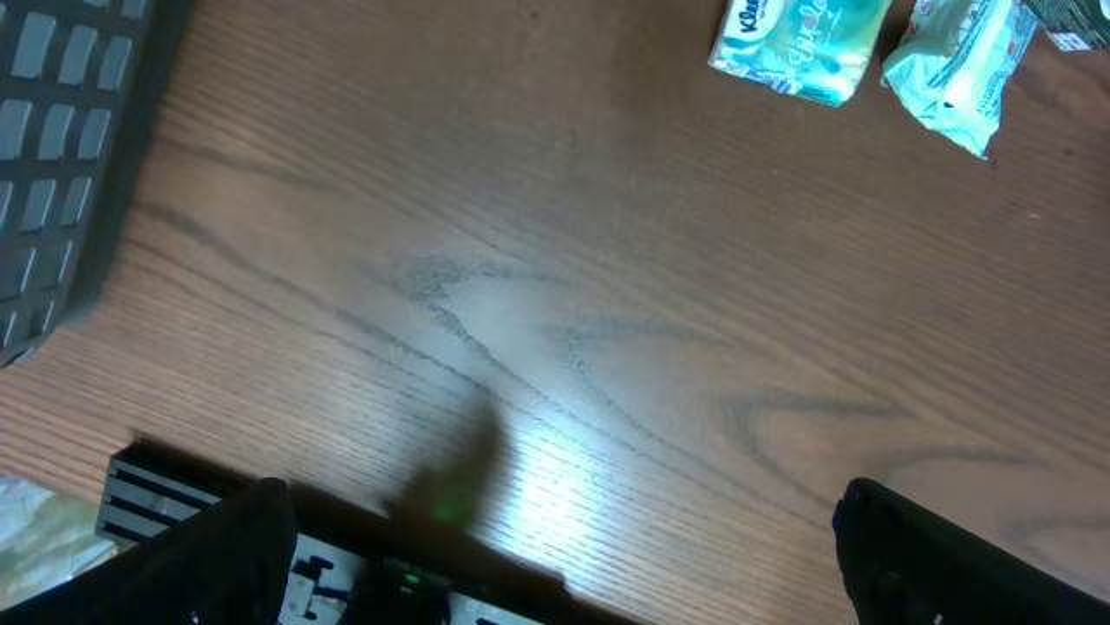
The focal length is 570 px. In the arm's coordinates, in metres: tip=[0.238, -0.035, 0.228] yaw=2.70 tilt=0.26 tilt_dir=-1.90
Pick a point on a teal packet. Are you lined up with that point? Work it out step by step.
Teal packet: pixel (954, 61)
Going straight down, the gripper lands at: (568, 293)
Gap right in the picture ≈ 0.176 m
Gap up in the picture ≈ 0.119 m
Picture right, in the arm's axes = (cos(yaw), sin(yaw)) = (cos(2.70), sin(2.70)) = (-0.904, 0.427)
Picture up, in the arm's axes = (-sin(yaw), cos(yaw)) = (-0.427, -0.904)
Move = gap right · picture right + gap up · picture up = 0.176 · (-0.904, 0.427) + 0.119 · (-0.427, -0.904) = (-0.210, -0.032) m
Target = tip + move = (0.238, -0.035) + (-0.210, -0.032) = (0.028, -0.067) m
Distance to move = √((-0.210)² + (-0.032)²) = 0.212 m
Lined up (within 0.02 m)? 0.212 ≥ 0.02, so no
